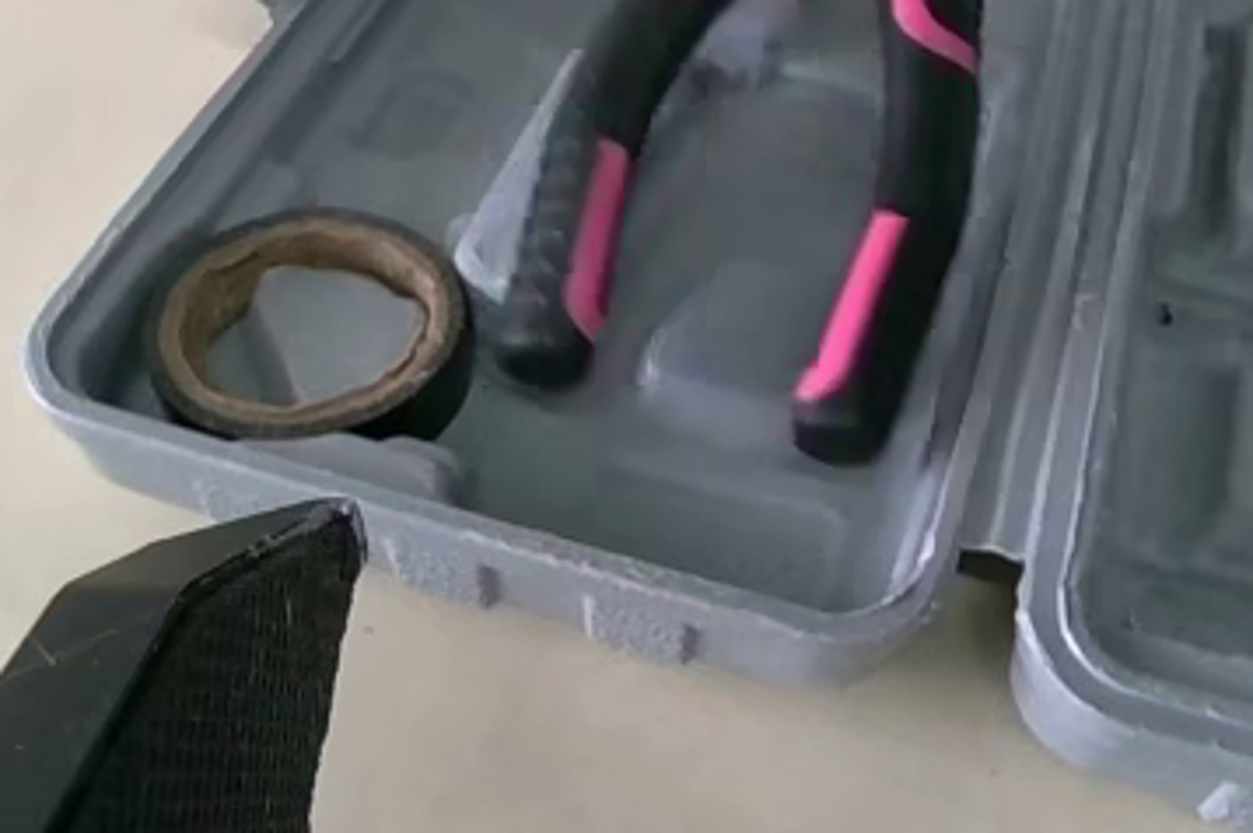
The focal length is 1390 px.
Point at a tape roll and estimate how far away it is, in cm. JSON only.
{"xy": [414, 397], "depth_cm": 17.9}
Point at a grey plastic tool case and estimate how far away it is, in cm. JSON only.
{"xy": [1240, 40], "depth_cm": 23.9}
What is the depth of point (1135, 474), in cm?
18.5
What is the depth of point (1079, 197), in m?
0.206
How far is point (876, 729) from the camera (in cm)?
16.7
